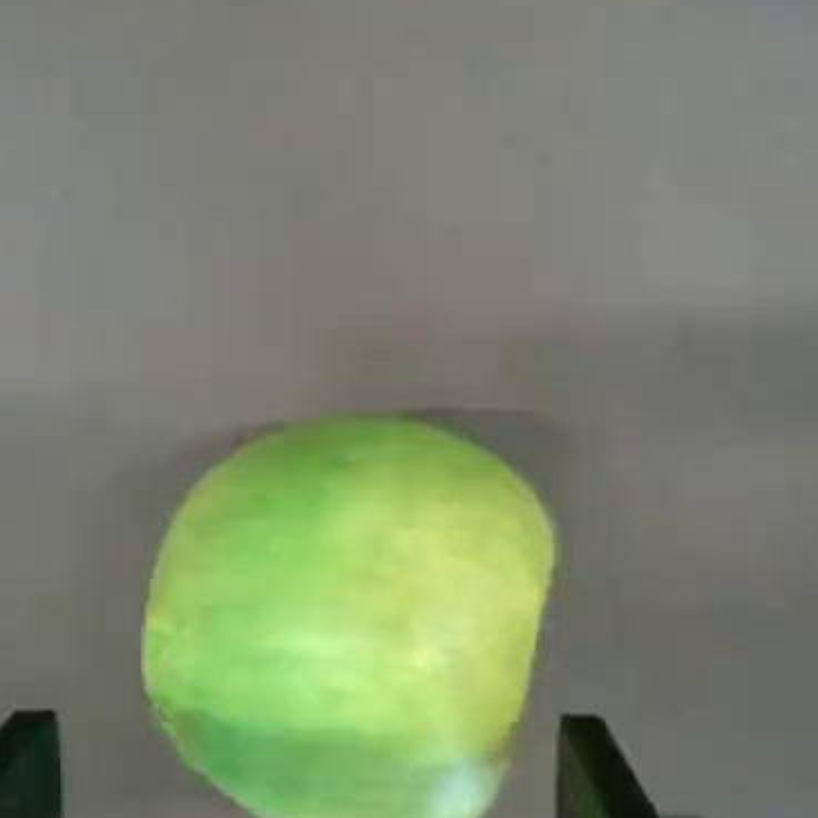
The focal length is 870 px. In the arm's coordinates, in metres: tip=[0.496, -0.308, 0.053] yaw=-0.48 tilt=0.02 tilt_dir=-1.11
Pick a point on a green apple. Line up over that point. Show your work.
Green apple: pixel (349, 633)
Where the gripper would land: (313, 729)
Gap right in the picture: about 0.008 m
Gap up in the picture: about 0.024 m
Picture right, in the arm's axes = (cos(yaw), sin(yaw)) = (cos(-0.48), sin(-0.48)) = (0.887, -0.462)
Picture up, in the arm's axes = (-sin(yaw), cos(yaw)) = (0.462, 0.887)
Move = gap right * picture right + gap up * picture up = 0.008 * (0.887, -0.462) + 0.024 * (0.462, 0.887) = (0.018, 0.018) m
Goal = tip + move = (0.496, -0.308) + (0.018, 0.018) = (0.514, -0.290) m
Distance to move = sqrt(0.018^2 + 0.018^2) = 0.025 m
Lined up to begin with (within 0.02 m)? 0.025 >= 0.02, so no
